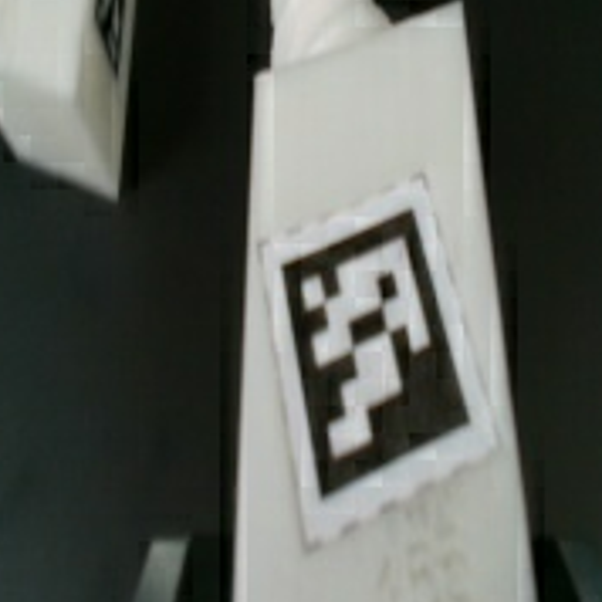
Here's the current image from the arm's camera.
Q: distance between the spot at (x=262, y=28) and the spot at (x=194, y=522) (centimetres)?
=> 9.9 cm
Q: distance between the spot at (x=529, y=387) and the spot at (x=593, y=204) (centimetres)?
=> 4.5 cm
Q: distance between the spot at (x=133, y=187) and the spot at (x=498, y=197) (centimetres)?
=> 12.2 cm
Please report the distance between the lens and the spot at (x=194, y=522). (Unit: centimetres)
=> 15.8 cm
Could you estimate how far the spot at (x=593, y=204) is from the camera (centimetres)?
=> 17.7 cm
